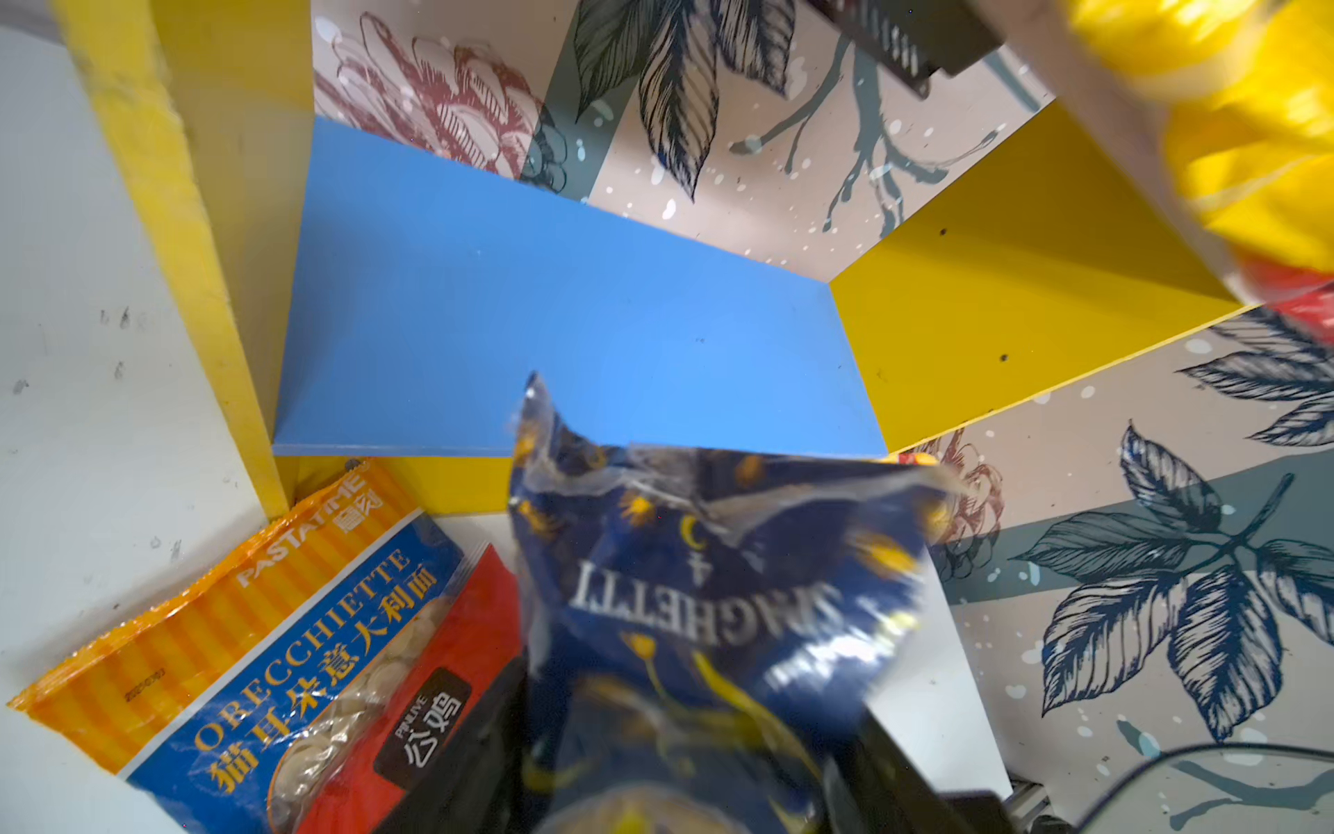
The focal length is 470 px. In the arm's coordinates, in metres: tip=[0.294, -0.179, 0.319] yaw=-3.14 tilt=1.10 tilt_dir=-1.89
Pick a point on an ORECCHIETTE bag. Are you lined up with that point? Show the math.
ORECCHIETTE bag: at (310, 634)
Going straight down, the gripper lands at: (438, 700)
Error right in the image ≈ -0.069 m
Error up in the image ≈ 0.029 m
Image right, in the arm's axes = (cos(yaw), sin(yaw)) = (cos(-3.14), sin(-3.14)) = (-1.000, -0.002)
Image up, in the arm's axes = (-sin(yaw), cos(yaw)) = (0.002, -1.000)
Move = error right × image right + error up × image up = -0.069 × (-1.000, -0.002) + 0.029 × (0.002, -1.000) = (0.069, -0.029) m
New position = tip + move = (0.294, -0.179) + (0.069, -0.029) = (0.363, -0.208) m
Distance to move = √(0.069² + (-0.029)²) = 0.075 m
Lined up (within 0.02 m)? 0.075 ≥ 0.02, so no
